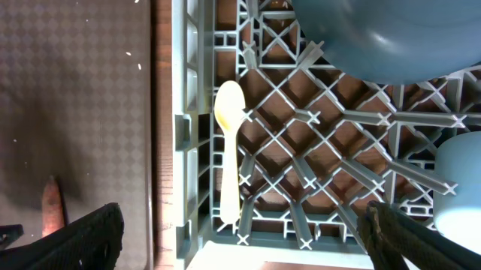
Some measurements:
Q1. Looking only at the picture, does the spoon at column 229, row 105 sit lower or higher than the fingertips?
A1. higher

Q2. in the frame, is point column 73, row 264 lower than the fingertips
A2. yes

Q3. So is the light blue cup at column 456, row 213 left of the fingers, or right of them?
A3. right

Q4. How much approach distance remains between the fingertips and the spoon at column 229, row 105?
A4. 6.8 inches

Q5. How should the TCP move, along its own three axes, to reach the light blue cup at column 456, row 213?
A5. 6.4 inches to the right, 2.3 inches down and 2.7 inches forward

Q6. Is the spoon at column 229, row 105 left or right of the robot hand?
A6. left

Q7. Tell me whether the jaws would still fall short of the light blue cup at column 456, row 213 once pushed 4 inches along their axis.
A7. no

